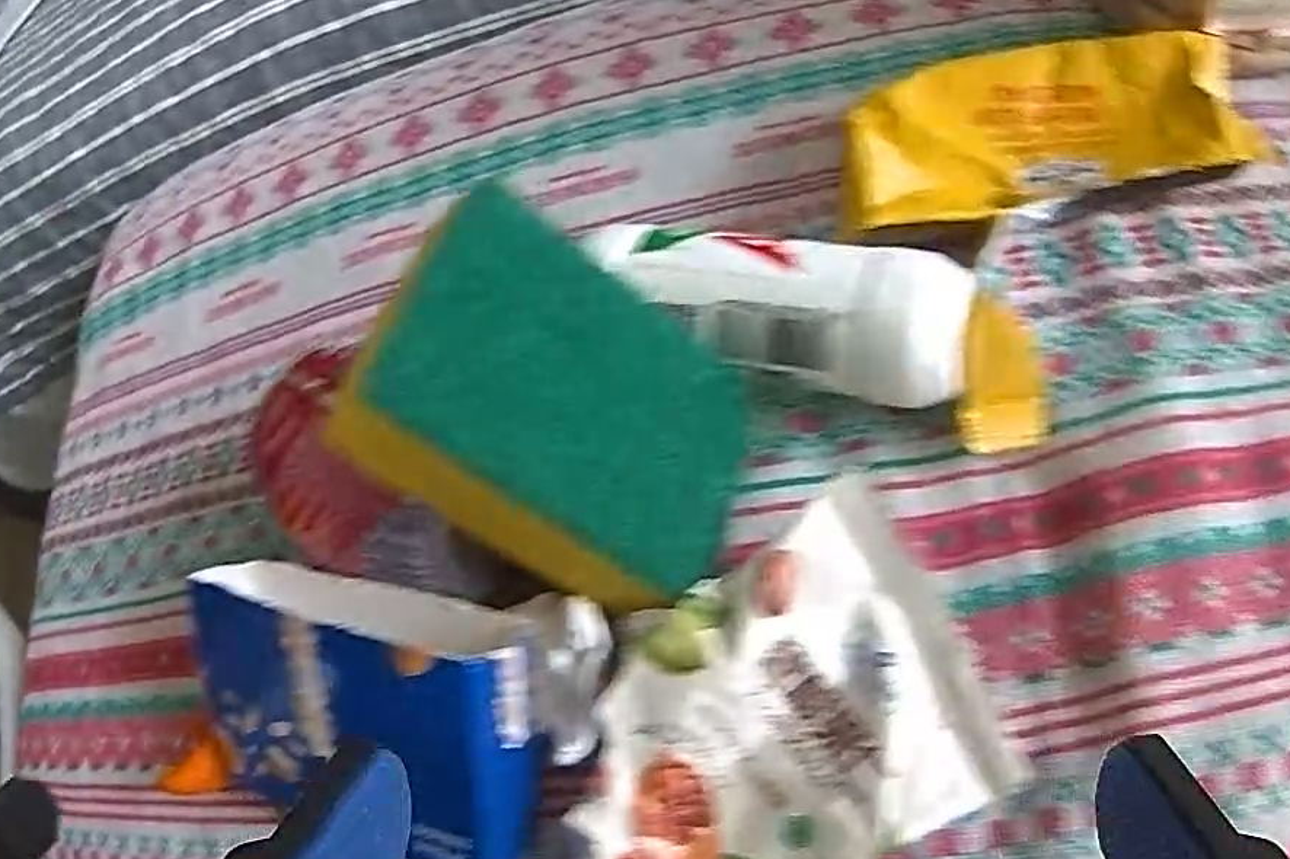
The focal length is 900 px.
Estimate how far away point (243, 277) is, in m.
0.30
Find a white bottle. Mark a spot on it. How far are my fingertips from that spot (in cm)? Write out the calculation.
Where the fingertips would meet: at (762, 746), depth ≈ 12.9 cm
White bottle: at (859, 321), depth ≈ 19.2 cm
Ahead = object depth − fingertip depth = 19.2 − 12.9 = 6.3 cm
Right of the fingertips ≈ 2.2 cm
Down from the fingertips ≈ -7.5 cm
Straight-line distance = √(ahead² + right² + down²) = √(6.3² + 2.2² + (-7.5)²) = 10.0 cm
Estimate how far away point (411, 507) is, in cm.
19.0
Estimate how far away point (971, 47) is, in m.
0.26
